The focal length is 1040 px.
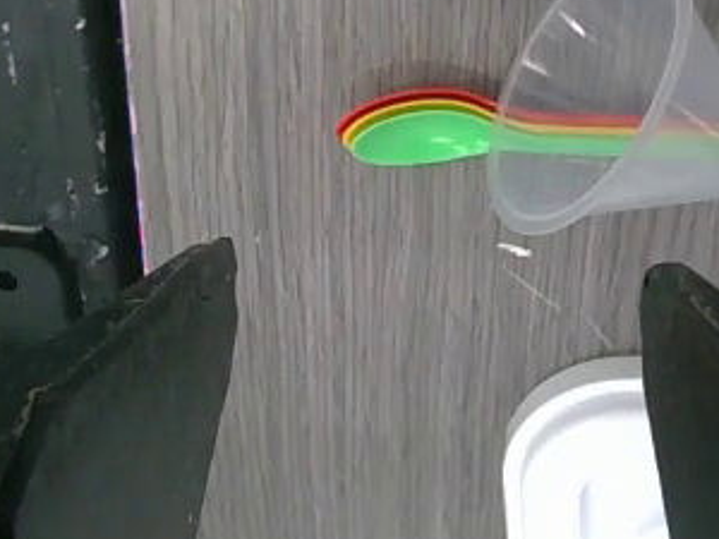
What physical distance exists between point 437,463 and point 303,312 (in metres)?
0.060

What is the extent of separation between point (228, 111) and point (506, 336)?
0.300 feet

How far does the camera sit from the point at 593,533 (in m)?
0.285

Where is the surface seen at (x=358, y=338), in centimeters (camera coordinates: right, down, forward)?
(0.0, 1.8, 28.0)

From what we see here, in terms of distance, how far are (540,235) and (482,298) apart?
2.4 cm

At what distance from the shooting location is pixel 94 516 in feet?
0.322

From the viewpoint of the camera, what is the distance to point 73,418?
0.092 metres

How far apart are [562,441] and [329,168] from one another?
0.306ft

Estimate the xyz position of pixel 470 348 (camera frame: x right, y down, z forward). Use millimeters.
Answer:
(30, 20, 276)

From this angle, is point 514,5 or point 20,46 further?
point 20,46

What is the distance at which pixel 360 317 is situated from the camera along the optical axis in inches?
10.88

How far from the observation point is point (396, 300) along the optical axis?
0.892 feet

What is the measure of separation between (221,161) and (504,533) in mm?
136

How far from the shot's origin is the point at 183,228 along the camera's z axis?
27.2cm

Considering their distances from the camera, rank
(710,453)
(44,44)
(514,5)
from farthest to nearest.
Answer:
(44,44) > (514,5) > (710,453)

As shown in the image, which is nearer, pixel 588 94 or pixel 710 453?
pixel 710 453

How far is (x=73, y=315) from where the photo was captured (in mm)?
284

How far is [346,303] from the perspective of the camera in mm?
275

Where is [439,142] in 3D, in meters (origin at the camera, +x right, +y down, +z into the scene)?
(0.019, -0.030, 0.239)

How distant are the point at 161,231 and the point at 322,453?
0.261 feet

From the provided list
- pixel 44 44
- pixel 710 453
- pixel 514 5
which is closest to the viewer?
pixel 710 453

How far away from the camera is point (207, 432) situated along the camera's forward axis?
0.462 feet
